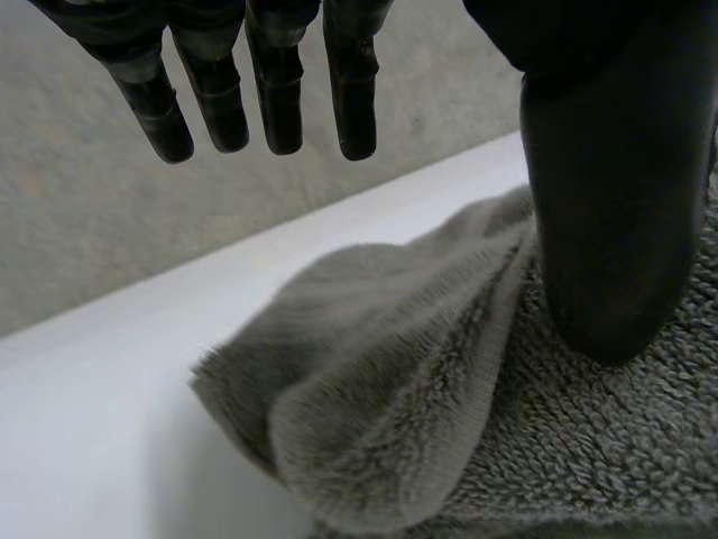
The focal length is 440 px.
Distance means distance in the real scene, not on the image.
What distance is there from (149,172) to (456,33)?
0.523 meters

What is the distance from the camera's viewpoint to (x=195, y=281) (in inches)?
19.92

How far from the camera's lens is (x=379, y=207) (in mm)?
589

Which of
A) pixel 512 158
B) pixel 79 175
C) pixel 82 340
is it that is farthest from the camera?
pixel 512 158

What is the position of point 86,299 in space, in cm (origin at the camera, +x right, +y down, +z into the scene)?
(-33.4, 3.2, 53.5)

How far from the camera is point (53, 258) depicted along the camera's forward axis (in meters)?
0.511

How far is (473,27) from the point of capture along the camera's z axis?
72.4 cm

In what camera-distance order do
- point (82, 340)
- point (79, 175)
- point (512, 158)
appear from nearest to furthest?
point (82, 340) → point (79, 175) → point (512, 158)

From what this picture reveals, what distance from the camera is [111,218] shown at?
53.1cm

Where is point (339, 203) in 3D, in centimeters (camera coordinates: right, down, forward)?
(-3.1, -10.4, 66.1)

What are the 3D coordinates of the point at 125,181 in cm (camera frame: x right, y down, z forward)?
(-28.4, -11.1, 53.0)

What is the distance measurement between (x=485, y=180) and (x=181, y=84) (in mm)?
402

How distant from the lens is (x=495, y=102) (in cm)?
78.3

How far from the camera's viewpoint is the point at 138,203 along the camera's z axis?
0.542m

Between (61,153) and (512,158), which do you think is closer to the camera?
(61,153)

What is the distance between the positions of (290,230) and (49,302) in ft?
0.982

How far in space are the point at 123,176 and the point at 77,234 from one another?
0.086 meters

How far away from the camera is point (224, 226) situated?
1.964 ft

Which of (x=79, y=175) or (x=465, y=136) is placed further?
(x=465, y=136)

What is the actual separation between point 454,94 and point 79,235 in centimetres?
59.6

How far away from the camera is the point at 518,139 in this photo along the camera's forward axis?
754 millimetres

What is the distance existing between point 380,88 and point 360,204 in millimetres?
192

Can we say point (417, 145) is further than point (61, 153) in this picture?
Yes
